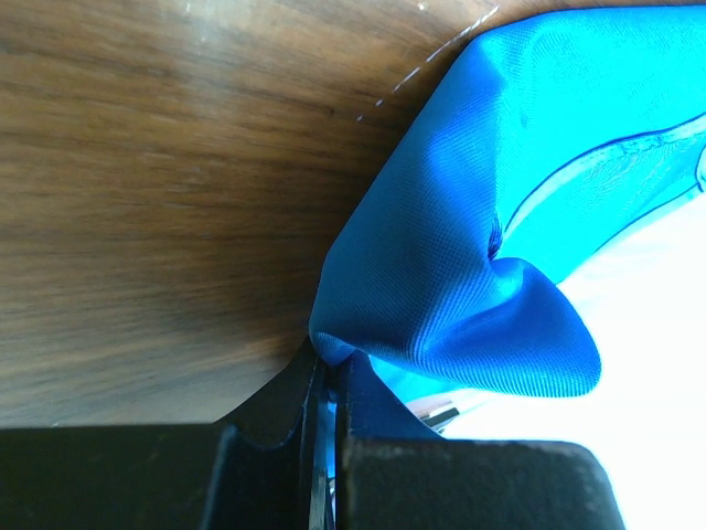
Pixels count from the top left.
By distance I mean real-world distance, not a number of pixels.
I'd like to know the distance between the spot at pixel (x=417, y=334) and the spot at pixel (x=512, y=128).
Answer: 2.3 inches
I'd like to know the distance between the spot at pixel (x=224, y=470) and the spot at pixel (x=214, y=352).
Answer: 4.4 inches
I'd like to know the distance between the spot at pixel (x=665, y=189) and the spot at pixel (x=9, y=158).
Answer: 10.6 inches
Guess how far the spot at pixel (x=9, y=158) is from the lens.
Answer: 2.6 inches
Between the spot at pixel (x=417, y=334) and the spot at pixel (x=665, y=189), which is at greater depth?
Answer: the spot at pixel (x=665, y=189)
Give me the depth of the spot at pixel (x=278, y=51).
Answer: 2.9 inches
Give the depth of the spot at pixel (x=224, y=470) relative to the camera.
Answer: 1.4 inches
